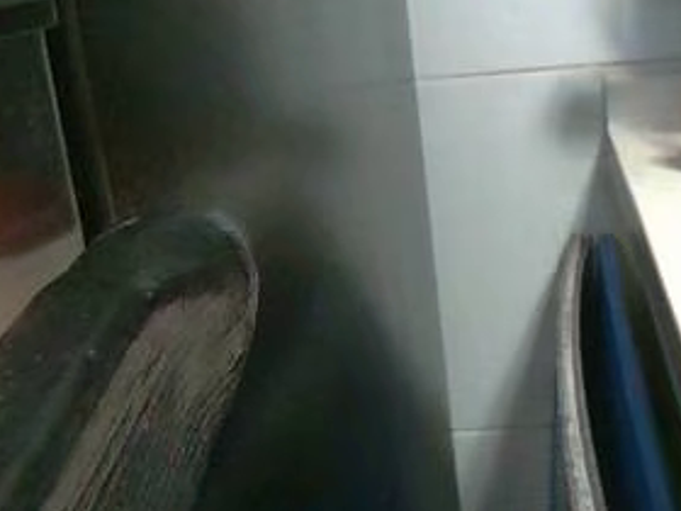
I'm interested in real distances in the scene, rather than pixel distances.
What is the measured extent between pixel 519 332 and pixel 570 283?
0.094 meters

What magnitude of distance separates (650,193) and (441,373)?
0.293m

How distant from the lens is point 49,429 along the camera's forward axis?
0.068m

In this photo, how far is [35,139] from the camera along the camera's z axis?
180 mm

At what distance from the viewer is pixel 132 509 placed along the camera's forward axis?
7.7 cm

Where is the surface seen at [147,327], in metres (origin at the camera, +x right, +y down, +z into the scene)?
(-0.014, 0.005, 0.079)

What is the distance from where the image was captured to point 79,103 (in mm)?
192

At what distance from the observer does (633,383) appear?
0.412 meters

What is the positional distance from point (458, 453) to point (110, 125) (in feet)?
2.031

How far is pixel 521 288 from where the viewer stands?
72.4 centimetres

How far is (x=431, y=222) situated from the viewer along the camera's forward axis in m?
0.708

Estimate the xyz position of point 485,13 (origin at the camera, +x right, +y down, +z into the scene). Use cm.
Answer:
(9.8, -16.4, 65.8)

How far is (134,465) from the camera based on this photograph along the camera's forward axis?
0.077 m

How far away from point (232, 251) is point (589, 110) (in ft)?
1.987

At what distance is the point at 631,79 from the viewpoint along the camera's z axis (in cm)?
65.8

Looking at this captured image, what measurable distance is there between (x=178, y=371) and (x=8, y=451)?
0.066 ft

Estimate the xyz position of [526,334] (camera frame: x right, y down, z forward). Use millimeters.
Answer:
(139, 59, 738)
